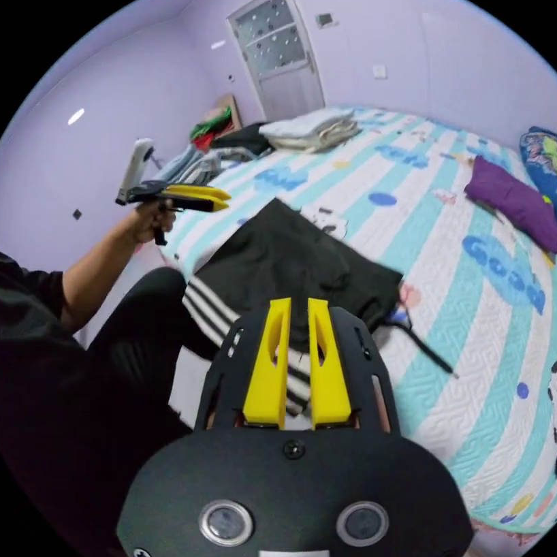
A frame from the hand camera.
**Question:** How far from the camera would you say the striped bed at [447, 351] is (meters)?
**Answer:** 0.184m

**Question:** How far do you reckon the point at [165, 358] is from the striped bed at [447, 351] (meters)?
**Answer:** 0.544m

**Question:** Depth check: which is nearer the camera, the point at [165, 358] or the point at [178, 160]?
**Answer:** The point at [165, 358]

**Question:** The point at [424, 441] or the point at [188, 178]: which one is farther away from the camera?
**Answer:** The point at [188, 178]

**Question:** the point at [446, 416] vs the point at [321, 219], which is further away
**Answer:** The point at [321, 219]

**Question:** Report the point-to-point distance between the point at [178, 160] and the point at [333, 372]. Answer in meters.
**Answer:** 0.908m

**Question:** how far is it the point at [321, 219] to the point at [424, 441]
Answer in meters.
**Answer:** 0.434m

